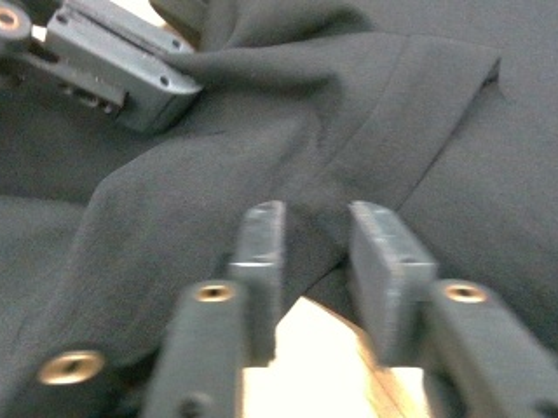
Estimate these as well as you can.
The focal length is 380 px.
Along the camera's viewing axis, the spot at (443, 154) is 10.3 cm out.
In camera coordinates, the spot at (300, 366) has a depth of 10.7 cm.
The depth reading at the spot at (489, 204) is 9.8 cm.
